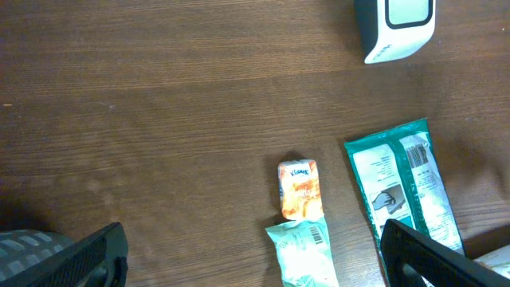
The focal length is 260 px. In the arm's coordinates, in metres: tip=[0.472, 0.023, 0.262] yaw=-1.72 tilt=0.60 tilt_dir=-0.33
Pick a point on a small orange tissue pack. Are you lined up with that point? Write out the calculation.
Small orange tissue pack: at (298, 174)
Where the gripper would land if lowered straight down: (231, 193)
Gap right in the image ≈ 0.089 m
Gap up in the image ≈ 0.029 m
Image right, in the arm's axes = (cos(yaw), sin(yaw)) = (cos(-1.72), sin(-1.72)) = (-0.149, -0.989)
Image up, in the arm's axes = (-sin(yaw), cos(yaw)) = (0.989, -0.149)
Move = gap right × image right + gap up × image up = 0.089 × (-0.149, -0.989) + 0.029 × (0.989, -0.149) = (0.015, -0.092) m
Target = tip + move = (0.472, 0.023) + (0.015, -0.092) = (0.487, -0.069) m
Length of the move = √(0.015² + (-0.092)²) = 0.093 m
Lined up (within 0.02 m)? 0.093 ≥ 0.02, so no
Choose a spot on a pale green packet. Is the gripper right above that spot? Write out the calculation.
Pale green packet: at (300, 237)
Where the gripper would land if lowered straight down: (231, 193)
Gap right in the image ≈ 0.090 m
Gap up in the image ≈ -0.054 m
Image right, in the arm's axes = (cos(yaw), sin(yaw)) = (cos(-1.72), sin(-1.72)) = (-0.149, -0.989)
Image up, in the arm's axes = (-sin(yaw), cos(yaw)) = (0.989, -0.149)
Move = gap right × image right + gap up × image up = 0.090 × (-0.149, -0.989) + (-0.054) × (0.989, -0.149) = (-0.067, -0.081) m
Target = tip + move = (0.472, 0.023) + (-0.067, -0.081) = (0.405, -0.058) m
Length of the move = √((-0.067)² + (-0.081)²) = 0.105 m
Lined up (within 0.02 m)? 0.105 ≥ 0.02, so no
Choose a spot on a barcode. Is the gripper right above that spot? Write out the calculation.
Barcode: at (417, 152)
Where the gripper would land if lowered straight down: (231, 193)
Gap right in the image ≈ 0.277 m
Gap up in the image ≈ 0.063 m
Image right, in the arm's axes = (cos(yaw), sin(yaw)) = (cos(-1.72), sin(-1.72)) = (-0.149, -0.989)
Image up, in the arm's axes = (-sin(yaw), cos(yaw)) = (0.989, -0.149)
Move = gap right × image right + gap up × image up = 0.277 × (-0.149, -0.989) + 0.063 × (0.989, -0.149) = (0.021, -0.283) m
Target = tip + move = (0.472, 0.023) + (0.021, -0.283) = (0.493, -0.260) m
Length of the move = √(0.021² + (-0.283)²) = 0.284 m
Lined up (within 0.02 m)? 0.284 ≥ 0.02, so no
